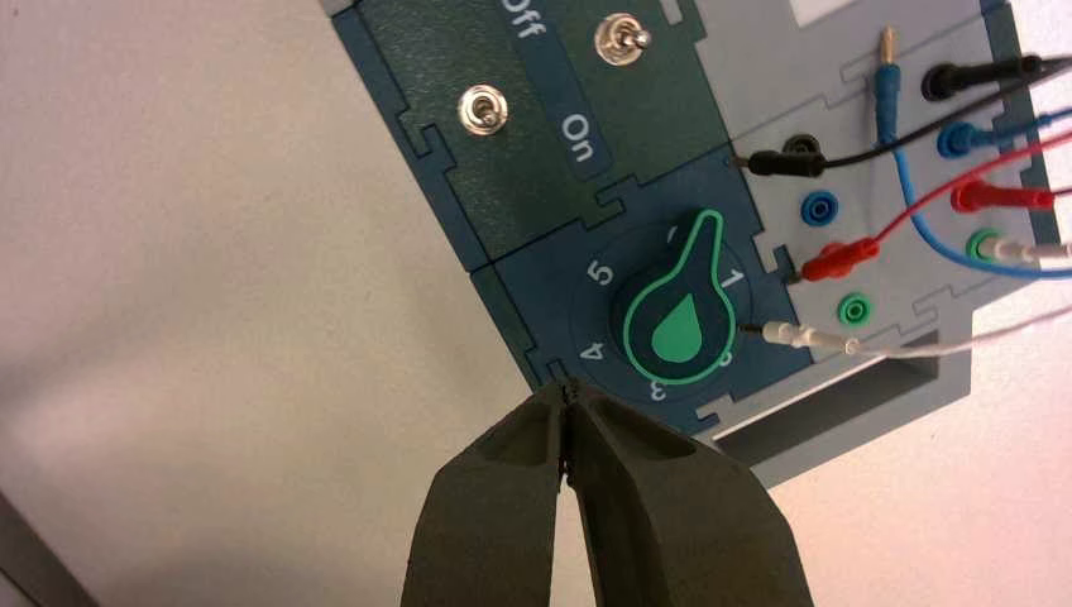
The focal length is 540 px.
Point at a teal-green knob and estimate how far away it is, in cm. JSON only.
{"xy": [678, 324], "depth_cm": 19.2}
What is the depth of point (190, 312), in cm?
28.9
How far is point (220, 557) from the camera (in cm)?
32.9
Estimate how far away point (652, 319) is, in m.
0.191
